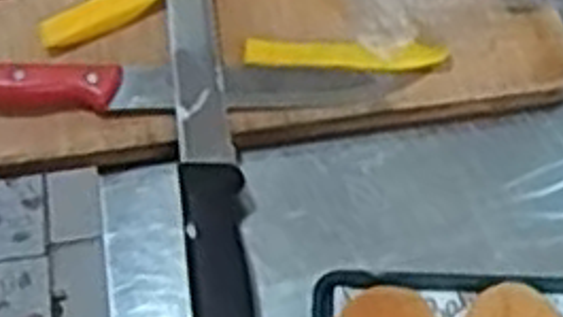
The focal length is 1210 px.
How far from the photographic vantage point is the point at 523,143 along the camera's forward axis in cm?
69.6

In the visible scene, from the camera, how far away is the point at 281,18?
70.6 cm

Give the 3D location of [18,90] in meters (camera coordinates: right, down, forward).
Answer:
(-0.145, -0.038, 0.665)

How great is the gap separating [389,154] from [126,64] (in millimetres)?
158

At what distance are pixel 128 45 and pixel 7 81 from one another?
75 mm

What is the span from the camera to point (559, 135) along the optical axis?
0.699 meters

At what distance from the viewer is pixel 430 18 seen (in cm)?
67.8

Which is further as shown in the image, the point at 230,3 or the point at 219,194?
the point at 230,3

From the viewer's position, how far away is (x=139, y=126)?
66.3cm

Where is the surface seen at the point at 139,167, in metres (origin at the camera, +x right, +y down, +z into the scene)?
(-0.079, 0.005, 0.673)

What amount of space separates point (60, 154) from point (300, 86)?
0.138 meters

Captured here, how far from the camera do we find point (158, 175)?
67.1cm

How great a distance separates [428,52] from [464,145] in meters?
0.057

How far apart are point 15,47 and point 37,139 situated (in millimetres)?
68

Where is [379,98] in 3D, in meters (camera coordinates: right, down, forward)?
(0.055, -0.033, 0.675)

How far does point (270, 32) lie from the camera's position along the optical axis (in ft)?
2.302

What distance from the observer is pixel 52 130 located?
0.666 meters

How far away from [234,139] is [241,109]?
0.055 ft

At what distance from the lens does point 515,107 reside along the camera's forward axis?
2.234 feet
